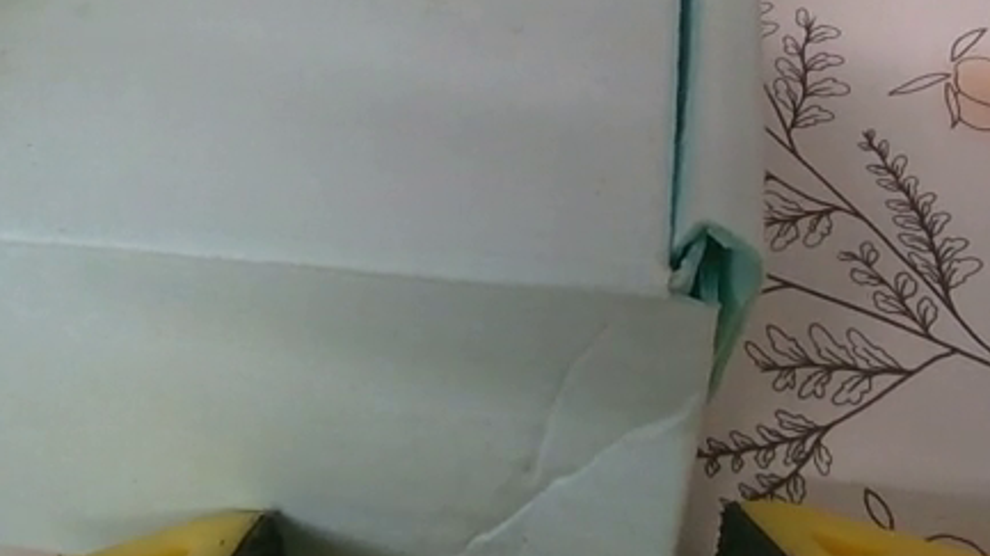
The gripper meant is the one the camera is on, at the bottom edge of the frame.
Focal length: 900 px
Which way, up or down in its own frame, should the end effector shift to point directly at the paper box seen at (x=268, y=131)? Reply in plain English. In the gripper frame, pointing straight at the paper box seen at (x=268, y=131) requires the gripper to move up.
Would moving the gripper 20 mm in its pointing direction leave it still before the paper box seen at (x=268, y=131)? nope
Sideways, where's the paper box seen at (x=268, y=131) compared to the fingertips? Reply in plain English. Taken left-right from the claw, the paper box seen at (x=268, y=131) is located 21 mm to the left.
